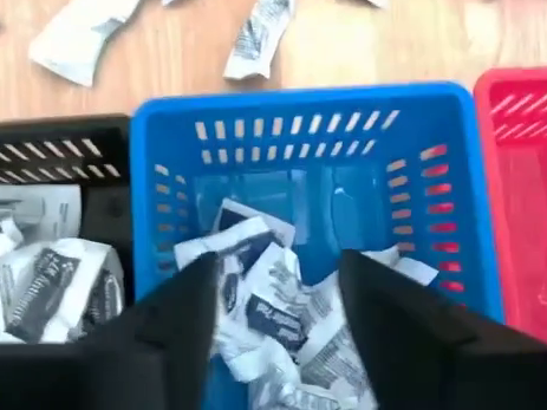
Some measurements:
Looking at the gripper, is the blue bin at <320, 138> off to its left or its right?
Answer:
Right.
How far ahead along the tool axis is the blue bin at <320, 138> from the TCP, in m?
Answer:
0.055 metres.
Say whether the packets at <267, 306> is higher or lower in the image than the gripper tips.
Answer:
Lower.
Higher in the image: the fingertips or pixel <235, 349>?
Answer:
The fingertips.
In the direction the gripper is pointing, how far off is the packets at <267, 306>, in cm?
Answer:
2.8 centimetres.
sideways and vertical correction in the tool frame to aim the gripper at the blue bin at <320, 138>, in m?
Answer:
Right 0.021 metres, then up 0.025 metres.
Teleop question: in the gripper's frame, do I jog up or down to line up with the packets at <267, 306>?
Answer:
Down.
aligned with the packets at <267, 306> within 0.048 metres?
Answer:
Yes.
